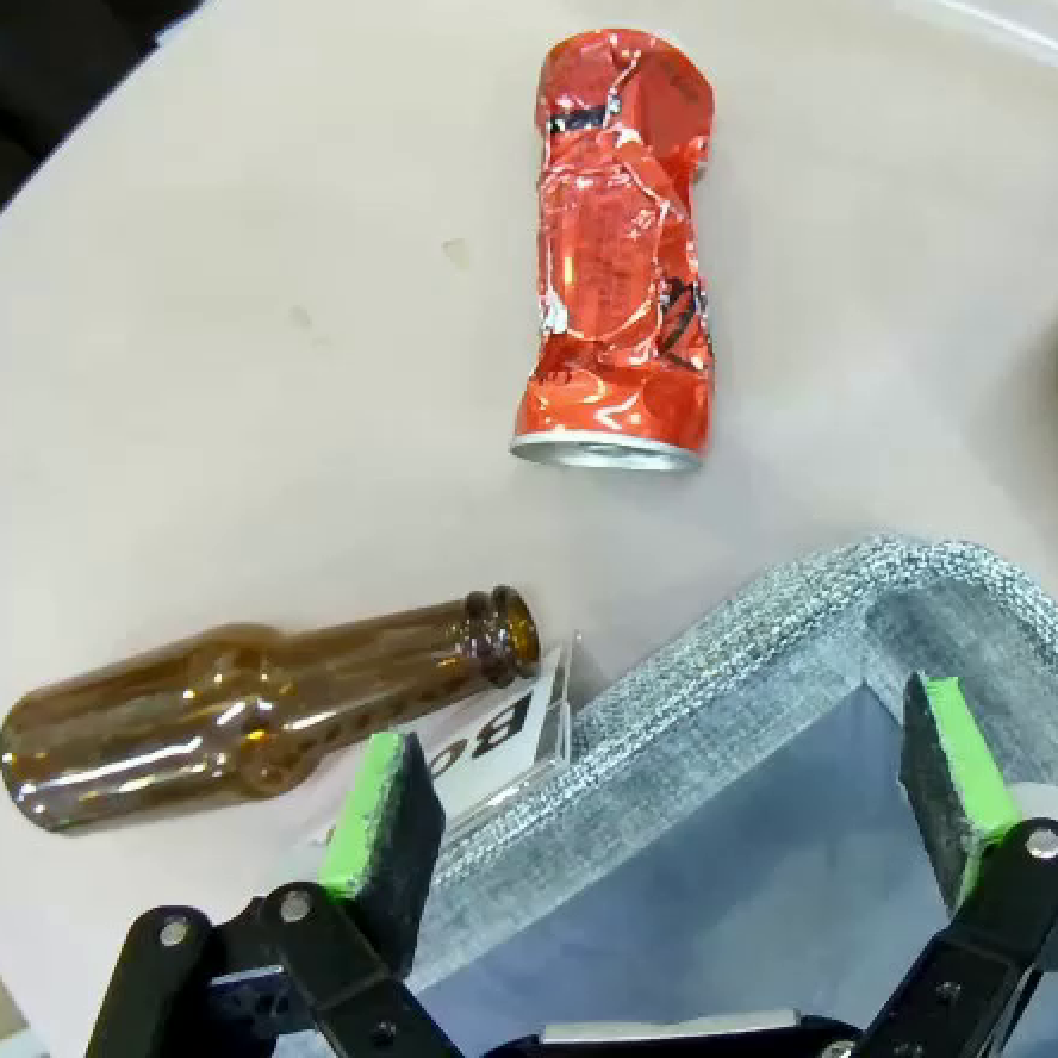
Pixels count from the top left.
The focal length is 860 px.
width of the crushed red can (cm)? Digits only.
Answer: 4.3
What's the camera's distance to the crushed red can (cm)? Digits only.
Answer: 21.9
